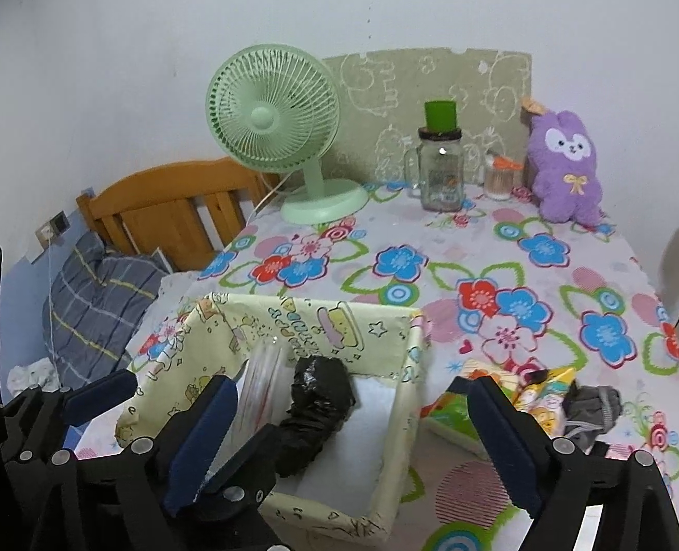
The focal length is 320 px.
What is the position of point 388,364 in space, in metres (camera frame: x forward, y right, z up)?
(0.253, 0.040, -0.073)

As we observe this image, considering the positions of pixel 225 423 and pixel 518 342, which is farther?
pixel 518 342

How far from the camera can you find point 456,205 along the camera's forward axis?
0.503 metres

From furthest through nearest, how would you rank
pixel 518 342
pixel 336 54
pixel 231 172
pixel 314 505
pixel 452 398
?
pixel 231 172
pixel 336 54
pixel 518 342
pixel 452 398
pixel 314 505

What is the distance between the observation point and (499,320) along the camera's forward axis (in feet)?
1.034

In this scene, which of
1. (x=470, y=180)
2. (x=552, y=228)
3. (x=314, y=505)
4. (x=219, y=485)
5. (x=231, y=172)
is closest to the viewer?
(x=219, y=485)

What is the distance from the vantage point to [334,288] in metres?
0.411

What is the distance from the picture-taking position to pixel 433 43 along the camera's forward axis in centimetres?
45.5

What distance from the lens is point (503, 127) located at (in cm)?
51.2

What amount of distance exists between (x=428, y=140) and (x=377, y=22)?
0.274m

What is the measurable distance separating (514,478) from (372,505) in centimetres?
8.2

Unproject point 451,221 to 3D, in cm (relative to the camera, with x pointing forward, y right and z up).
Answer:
(49.3, 18.1, 9.0)

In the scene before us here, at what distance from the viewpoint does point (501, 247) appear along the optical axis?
416 mm

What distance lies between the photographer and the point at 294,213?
584 millimetres

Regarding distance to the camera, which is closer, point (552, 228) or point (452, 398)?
point (452, 398)

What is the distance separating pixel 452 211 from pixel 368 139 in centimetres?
24.3

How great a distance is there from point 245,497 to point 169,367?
18.4cm

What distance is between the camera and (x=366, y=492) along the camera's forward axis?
0.198 meters

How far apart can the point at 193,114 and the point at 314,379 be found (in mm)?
745

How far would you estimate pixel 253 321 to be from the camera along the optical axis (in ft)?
0.908

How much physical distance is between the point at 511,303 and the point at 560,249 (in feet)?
0.510

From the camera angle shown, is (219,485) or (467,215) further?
(467,215)

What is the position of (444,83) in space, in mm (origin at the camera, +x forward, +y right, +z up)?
(500, 192, 365)
